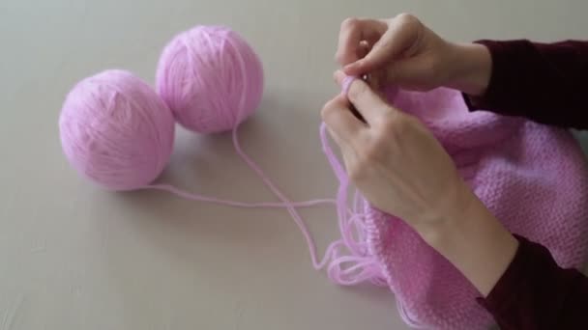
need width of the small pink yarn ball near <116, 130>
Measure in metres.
roughly 0.088 m
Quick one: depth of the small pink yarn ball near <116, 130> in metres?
I'd estimate 0.600 m.
